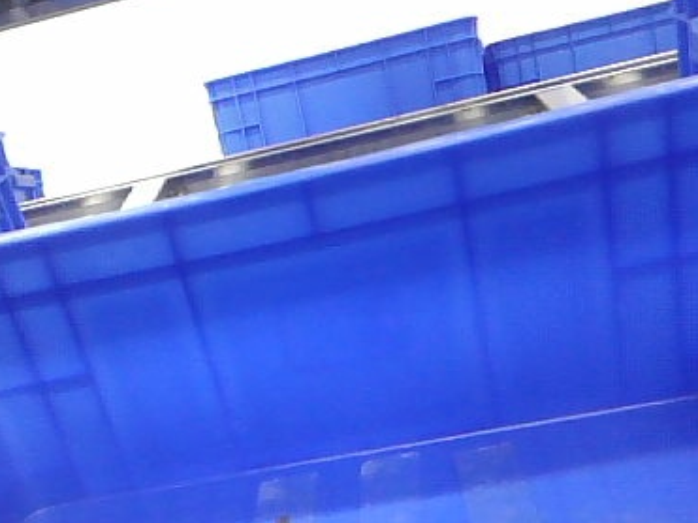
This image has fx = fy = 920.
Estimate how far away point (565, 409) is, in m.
0.46
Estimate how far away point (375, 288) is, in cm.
44.2
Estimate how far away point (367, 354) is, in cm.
45.8
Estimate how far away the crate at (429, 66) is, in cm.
126.5
